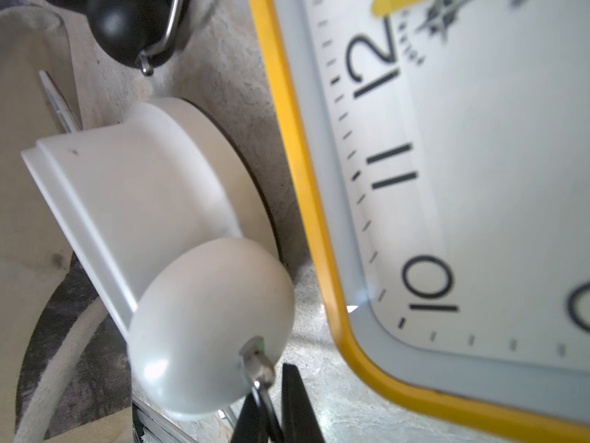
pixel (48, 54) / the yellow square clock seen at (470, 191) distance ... 253 millimetres
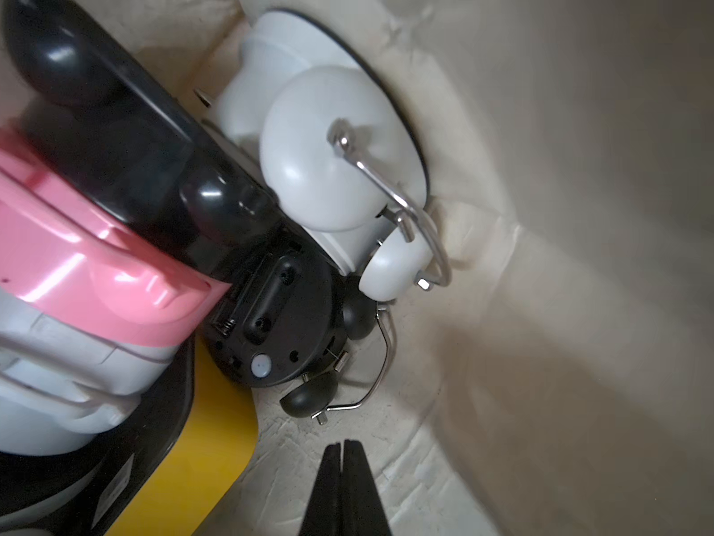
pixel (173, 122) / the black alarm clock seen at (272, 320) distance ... 115 millimetres
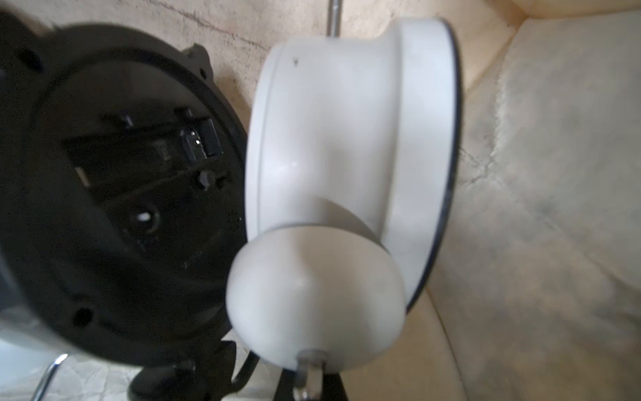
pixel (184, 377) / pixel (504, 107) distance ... 171 millimetres
